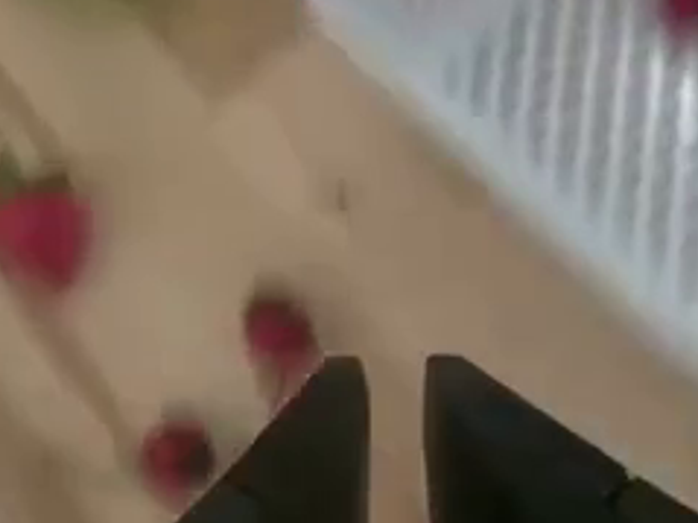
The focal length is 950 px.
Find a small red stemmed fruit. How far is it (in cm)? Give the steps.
Position in the image: (30, 220)
Edges: (11, 273), (61, 174)
Span in pixels = √((61 - 11)² + (273 - 174)²) = 111 px
True span ≈ 3.4 cm
Distance = focal length · true span / span in pixels = 950 · 3.4 / 111 = 29.1 cm
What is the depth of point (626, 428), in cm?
24.8
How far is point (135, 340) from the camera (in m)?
0.29
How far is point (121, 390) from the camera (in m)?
0.28
